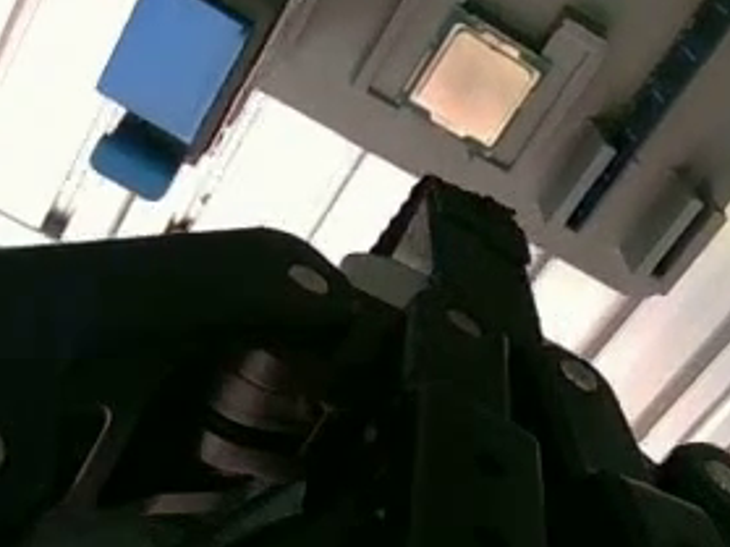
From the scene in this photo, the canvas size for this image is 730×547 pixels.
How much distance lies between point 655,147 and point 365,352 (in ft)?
0.866

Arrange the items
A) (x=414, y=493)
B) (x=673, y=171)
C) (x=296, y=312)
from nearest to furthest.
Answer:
(x=414, y=493), (x=296, y=312), (x=673, y=171)

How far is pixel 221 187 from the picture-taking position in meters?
0.380

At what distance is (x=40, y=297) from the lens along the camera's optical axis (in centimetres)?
9.5

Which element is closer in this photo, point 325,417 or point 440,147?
point 325,417

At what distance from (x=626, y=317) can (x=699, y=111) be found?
0.283ft

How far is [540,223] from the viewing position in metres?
0.371

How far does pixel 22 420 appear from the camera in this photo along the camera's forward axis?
3.18 inches

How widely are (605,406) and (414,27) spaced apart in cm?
22.6

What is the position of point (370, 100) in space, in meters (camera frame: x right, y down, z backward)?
(0.002, -0.057, -0.344)

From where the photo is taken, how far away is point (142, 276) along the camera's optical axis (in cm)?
10.4

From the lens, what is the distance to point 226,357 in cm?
10.8

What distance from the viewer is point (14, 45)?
361mm

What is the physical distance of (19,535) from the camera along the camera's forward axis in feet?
0.239

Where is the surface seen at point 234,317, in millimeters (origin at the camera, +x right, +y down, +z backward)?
(-13, 5, -106)

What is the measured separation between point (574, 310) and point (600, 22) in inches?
4.41

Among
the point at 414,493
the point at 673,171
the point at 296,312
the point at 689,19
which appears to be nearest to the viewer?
the point at 414,493

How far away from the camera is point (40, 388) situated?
0.085 metres

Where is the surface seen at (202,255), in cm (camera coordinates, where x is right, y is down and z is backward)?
(-1.7, -0.2, -11.2)

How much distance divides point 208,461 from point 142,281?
21mm

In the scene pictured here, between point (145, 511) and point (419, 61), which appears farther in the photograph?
point (419, 61)

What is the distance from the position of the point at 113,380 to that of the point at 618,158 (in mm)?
266

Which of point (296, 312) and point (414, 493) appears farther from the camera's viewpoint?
point (296, 312)
